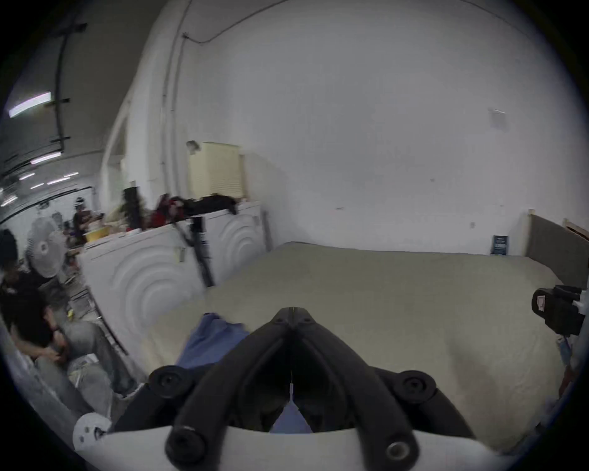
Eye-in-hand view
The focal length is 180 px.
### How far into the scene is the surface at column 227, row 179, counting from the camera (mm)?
About 1272 mm.

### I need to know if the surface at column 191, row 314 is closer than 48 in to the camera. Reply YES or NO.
YES

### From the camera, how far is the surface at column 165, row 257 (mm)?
Somewhere near 663 mm.

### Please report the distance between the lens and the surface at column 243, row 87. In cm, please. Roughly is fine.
About 124 cm from the camera.

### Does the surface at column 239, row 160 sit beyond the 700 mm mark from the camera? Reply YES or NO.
YES

